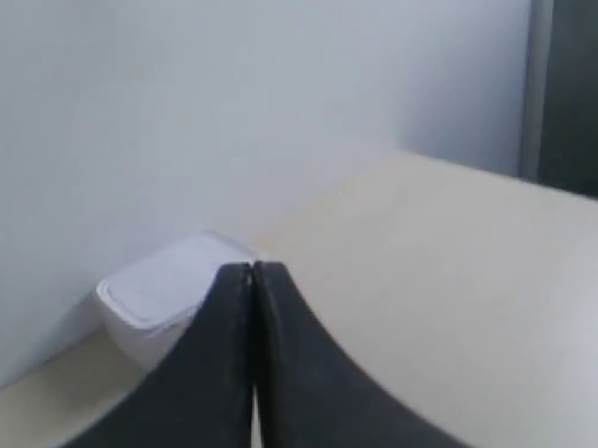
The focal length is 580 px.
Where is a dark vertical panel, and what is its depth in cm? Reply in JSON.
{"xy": [582, 36], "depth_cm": 168.4}
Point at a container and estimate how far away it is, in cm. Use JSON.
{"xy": [167, 290], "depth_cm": 67.2}
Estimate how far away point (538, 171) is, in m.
1.576
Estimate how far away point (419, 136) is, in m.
1.144
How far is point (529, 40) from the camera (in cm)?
138.6
